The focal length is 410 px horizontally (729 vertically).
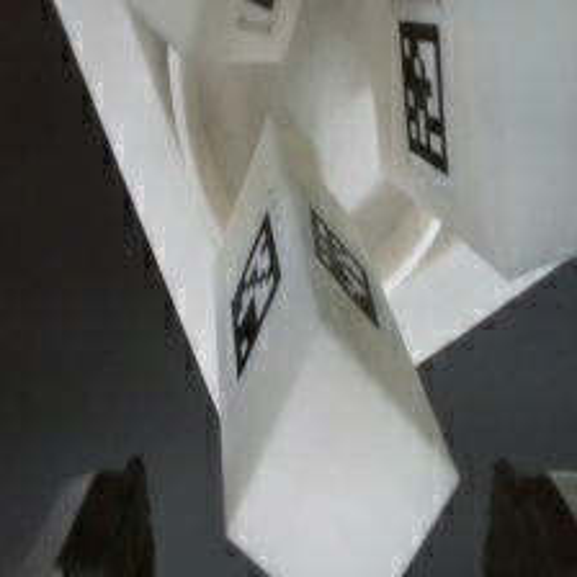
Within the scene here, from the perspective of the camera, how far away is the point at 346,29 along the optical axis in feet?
0.49

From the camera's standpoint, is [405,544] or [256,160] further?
[256,160]

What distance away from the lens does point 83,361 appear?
0.20m

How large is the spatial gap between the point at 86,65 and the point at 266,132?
6.3 centimetres

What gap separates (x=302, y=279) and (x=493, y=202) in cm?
3.9

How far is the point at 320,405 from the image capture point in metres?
0.08

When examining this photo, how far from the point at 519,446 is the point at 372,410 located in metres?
0.16

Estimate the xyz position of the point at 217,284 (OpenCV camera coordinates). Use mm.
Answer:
(-25, 0, 134)

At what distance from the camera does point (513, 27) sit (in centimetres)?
7.2

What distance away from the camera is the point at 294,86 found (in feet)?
0.51

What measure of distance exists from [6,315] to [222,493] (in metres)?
0.12

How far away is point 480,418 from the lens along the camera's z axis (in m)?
0.20

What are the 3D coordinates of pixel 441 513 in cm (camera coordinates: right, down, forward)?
(7.8, 6.8, 21.3)

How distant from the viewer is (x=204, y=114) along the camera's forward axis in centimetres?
15.9

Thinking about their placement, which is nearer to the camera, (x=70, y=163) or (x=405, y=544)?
(x=405, y=544)

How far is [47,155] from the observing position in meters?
0.17

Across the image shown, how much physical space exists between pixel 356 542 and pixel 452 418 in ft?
0.42

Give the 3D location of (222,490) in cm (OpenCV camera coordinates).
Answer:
(-3.7, 6.1, 21.4)

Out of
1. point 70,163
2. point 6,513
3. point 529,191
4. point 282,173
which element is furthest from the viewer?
point 6,513

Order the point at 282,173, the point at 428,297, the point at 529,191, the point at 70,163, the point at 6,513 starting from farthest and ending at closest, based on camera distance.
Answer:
the point at 6,513 > the point at 70,163 > the point at 428,297 > the point at 282,173 > the point at 529,191

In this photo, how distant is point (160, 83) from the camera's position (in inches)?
5.55

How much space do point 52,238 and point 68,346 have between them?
3.1 cm
